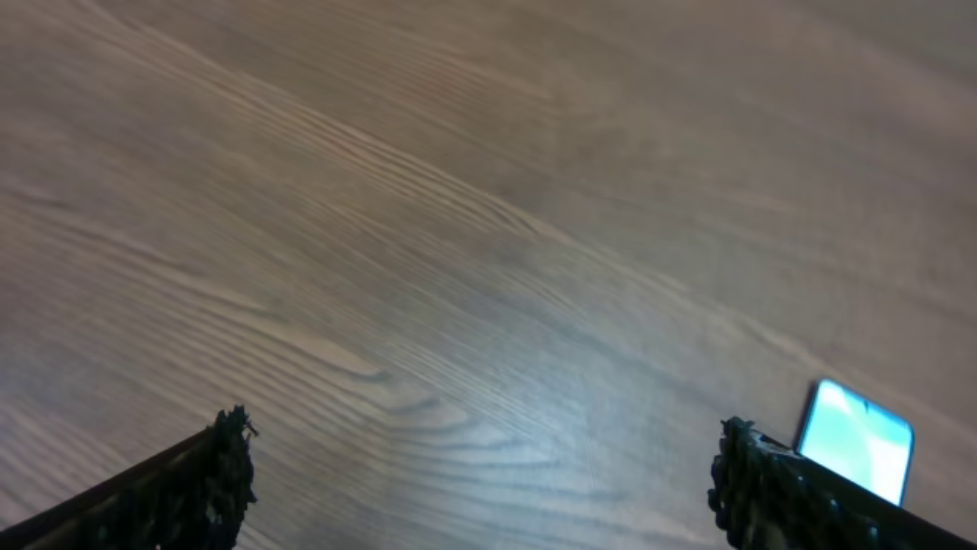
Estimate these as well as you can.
Compared with the fingertips, the phone sits off to the side by ten inches right.
Moving straight along its axis, the tool tip reaches the level of the phone after eight inches.
